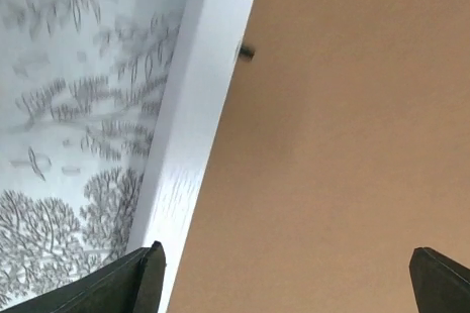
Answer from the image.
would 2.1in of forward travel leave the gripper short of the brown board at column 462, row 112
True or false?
true
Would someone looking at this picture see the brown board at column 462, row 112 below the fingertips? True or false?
False.
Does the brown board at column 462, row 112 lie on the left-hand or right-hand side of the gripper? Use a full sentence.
To line up with the brown board at column 462, row 112, the gripper must shift right.
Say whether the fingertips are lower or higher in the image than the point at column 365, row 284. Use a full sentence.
The fingertips are higher in the image.
